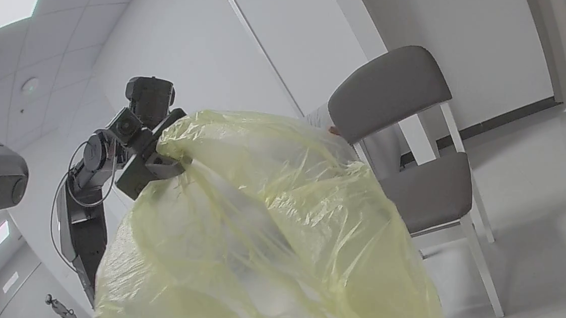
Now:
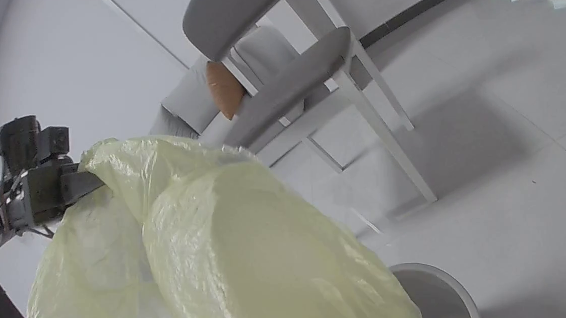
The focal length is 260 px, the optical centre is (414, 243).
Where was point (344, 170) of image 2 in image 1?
[426, 259]
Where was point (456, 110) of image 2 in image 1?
[534, 235]
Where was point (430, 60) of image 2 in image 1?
[518, 175]
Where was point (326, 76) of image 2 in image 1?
[456, 218]
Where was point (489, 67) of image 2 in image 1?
out of view
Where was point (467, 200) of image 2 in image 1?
out of view
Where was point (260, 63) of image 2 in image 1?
[373, 140]
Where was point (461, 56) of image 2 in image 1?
[546, 180]
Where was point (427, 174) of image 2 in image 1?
[499, 289]
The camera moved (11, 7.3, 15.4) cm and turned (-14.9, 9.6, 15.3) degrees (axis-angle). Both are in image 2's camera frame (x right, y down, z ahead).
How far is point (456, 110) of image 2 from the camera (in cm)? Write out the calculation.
In image 1: (534, 235)
Lens distortion: too large to triangulate
Depth by eye ≈ 85.4 cm
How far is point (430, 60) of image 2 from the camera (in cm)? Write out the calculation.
In image 1: (518, 175)
Lens distortion: too large to triangulate
Depth by eye ≈ 112.4 cm
